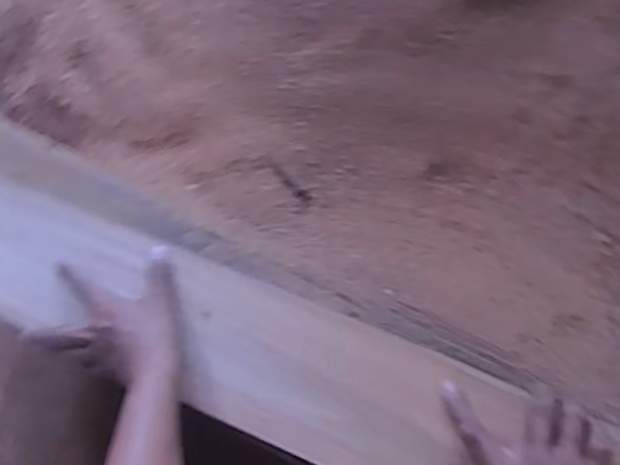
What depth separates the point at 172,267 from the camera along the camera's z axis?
0.676m

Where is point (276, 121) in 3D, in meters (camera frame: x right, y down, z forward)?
(-0.048, -0.139, 0.918)

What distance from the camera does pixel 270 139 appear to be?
2.992ft

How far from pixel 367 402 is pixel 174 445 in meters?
0.203

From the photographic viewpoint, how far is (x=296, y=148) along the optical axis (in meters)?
0.911

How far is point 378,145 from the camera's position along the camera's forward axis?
908 mm

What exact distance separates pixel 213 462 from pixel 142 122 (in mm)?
639

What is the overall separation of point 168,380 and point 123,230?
0.198 meters

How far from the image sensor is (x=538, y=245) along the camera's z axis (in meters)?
0.837

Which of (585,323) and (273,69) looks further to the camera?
(273,69)

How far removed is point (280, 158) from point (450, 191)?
21.0 cm

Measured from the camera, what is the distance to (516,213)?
85.6 centimetres

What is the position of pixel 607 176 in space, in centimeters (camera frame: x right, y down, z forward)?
(33.2, -5.9, 87.4)

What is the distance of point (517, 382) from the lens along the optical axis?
2.124ft

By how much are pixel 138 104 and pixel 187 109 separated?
86 millimetres

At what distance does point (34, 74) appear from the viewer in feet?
4.002

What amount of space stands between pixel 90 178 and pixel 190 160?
0.195 metres

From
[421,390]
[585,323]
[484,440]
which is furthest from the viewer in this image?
[585,323]

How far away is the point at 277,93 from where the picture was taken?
924mm

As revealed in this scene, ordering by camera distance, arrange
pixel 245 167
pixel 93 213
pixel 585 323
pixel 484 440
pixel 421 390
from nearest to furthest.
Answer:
pixel 484 440, pixel 421 390, pixel 93 213, pixel 585 323, pixel 245 167

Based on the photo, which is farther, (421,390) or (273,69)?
(273,69)

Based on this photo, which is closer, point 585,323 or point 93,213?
point 93,213

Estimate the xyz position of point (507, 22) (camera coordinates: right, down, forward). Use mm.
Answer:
(219, -236, 883)
